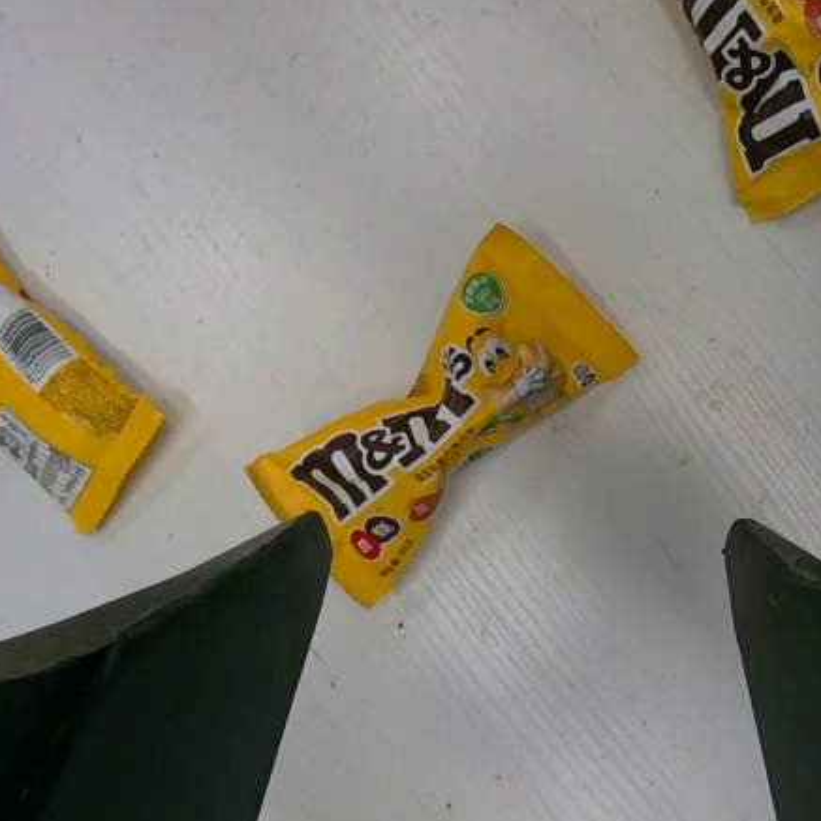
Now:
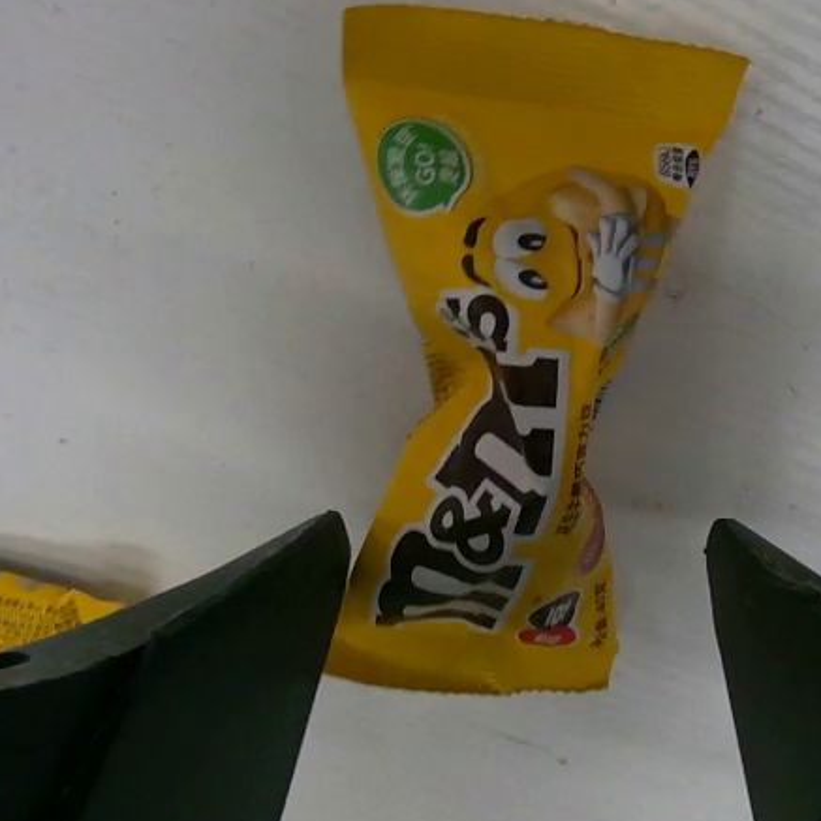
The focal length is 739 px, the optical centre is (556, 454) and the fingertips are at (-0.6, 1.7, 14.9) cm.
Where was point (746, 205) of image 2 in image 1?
[609, 408]
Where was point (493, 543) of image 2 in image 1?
[384, 459]
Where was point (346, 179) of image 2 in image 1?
[438, 288]
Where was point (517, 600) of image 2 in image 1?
[370, 503]
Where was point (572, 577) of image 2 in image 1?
[403, 511]
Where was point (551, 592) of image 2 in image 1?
[388, 510]
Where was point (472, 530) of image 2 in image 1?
[380, 448]
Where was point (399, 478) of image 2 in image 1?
[362, 411]
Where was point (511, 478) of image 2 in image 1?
[416, 437]
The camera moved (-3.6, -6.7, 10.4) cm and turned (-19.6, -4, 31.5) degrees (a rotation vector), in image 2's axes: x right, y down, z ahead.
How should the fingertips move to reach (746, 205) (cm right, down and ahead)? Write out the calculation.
Same point in image 1: (609, 408)
Lens distortion: small
With the camera's turn undone = (609, 408) rotated by (19.6, 4, -31.5) degrees = (558, 111)
Parallax in x = 558 - 746 = -188 px
Pixels from centre = 558 - 556 = 2 px
Depth = (focal length * move right - pixels from centre * move ahead) / parallax = (739 * (-3.6) - 2 * 10.4) / (-188) = (-2660.4 - 20.8) / (-188) = -2681.2 / (-188) = 14.3 cm
Right of the camera = (x - centre x) * depth / focal length = (746 - 556) * 14.3 / 739 = 3.7 cm
Down from the camera = (y - centre y) * depth / focal length = (205 - 454) * 14.3 / 739 = -4.8 cm
From the fingertips = (right, down, depth) - fingertips = (3.7, -4.8, 14.3) - (-0.6, 1.7, 14.9) = (4.3, -6.5, -0.6) cm
Between the fingers? no
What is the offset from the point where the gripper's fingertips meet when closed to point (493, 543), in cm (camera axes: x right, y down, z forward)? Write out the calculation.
Same point in image 1: (384, 459)
Lens distortion: small
With the camera's turn undone = (384, 459) rotated by (19.6, 4, -31.5) degrees = (390, 292)
Parallax in y = 292 - 543 = -251 px
Pixels from centre = 292 - 454 = -162 px
Depth = (focal length * move down - pixels from centre * move ahead) / parallax = (739 * (-6.7) - (-162) * 10.4) / (-251) = (-4951.3 - (-1684.8)) / (-251) = -3266.5 / (-251) = 13.0 cm
Right of the camera = (x - centre x) * depth / focal length = (493 - 556) * 13.0 / 739 = -1.1 cm
Down from the camera = (y - centre y) * depth / focal length = (543 - 454) * 13.0 / 739 = 1.6 cm
From the fingertips = (right, down, depth) - fingertips = (-1.1, 1.6, 13.0) - (-0.6, 1.7, 14.9) = (-0.5, -0.1, -1.9) cm
Between the fingers? maybe
